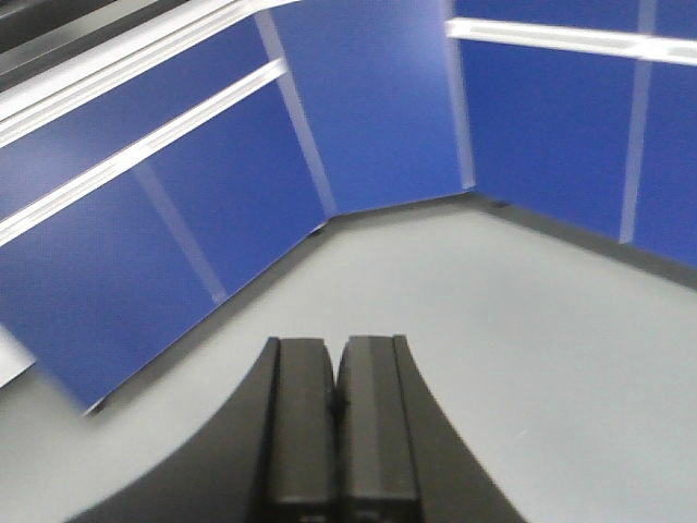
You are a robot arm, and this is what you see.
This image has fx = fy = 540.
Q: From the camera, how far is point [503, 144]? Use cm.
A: Around 124.4 centimetres.
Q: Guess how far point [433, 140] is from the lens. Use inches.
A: Around 51.4 inches.
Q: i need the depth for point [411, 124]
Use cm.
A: Around 127.9 centimetres.
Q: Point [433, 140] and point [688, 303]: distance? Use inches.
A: Around 24.9 inches.
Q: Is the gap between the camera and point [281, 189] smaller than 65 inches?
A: Yes.
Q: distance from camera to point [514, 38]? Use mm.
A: Around 1046 millimetres.
